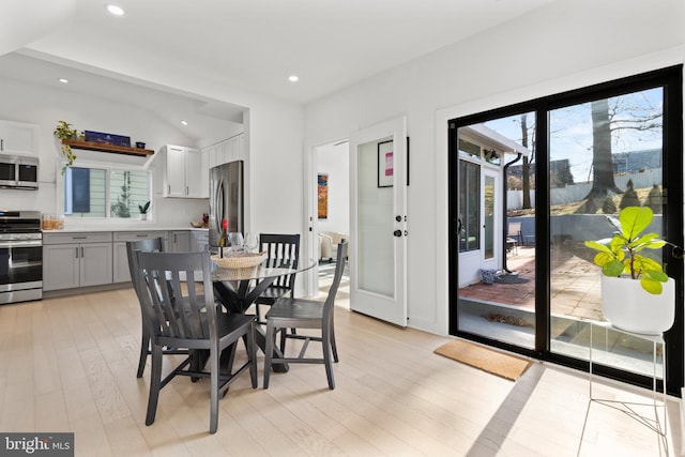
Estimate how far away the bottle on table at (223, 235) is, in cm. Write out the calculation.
Edges: (226, 218), (221, 257)
True size ≈ 30.5 cm
Size in the image = √((226 - 221)² + (257 - 218)²) = 39 px
Focal length ≈ 340 px
Distance from the camera = focal length × true size / size in the image = 340 × 30.5 / 39 = 265.9 cm
